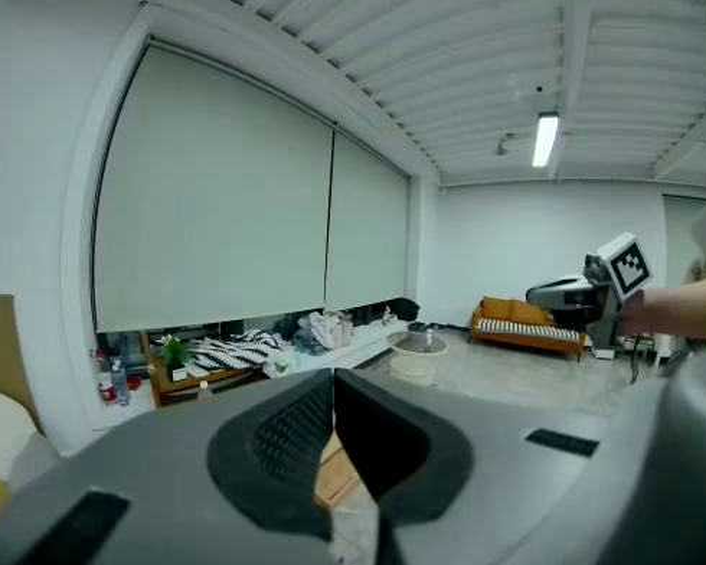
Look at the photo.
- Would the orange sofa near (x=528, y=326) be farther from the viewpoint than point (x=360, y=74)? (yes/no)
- Yes
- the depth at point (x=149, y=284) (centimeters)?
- 95.8 cm
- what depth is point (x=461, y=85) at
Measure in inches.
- 60.2 in
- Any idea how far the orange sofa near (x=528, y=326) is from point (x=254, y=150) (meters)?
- 4.028 m
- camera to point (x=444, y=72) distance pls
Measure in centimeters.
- 141.0 cm
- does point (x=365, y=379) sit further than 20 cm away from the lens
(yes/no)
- No
